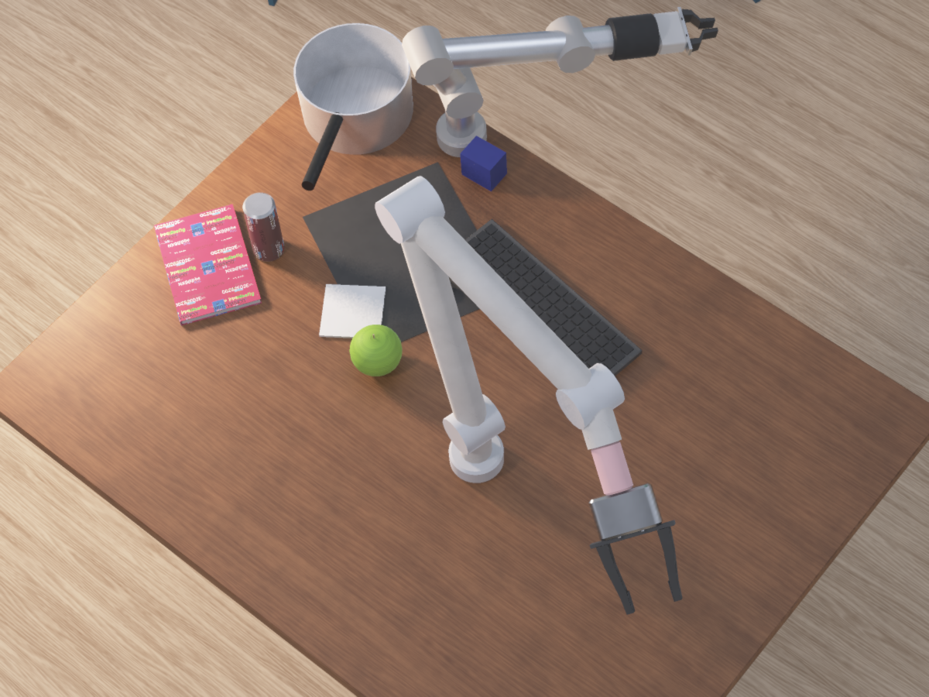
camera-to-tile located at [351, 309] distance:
3.34 m.
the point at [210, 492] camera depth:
3.18 m.
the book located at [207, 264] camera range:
3.39 m.
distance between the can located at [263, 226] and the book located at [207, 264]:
0.14 m.
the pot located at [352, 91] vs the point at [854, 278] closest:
The pot located at [352, 91].
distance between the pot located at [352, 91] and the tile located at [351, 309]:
0.45 m.
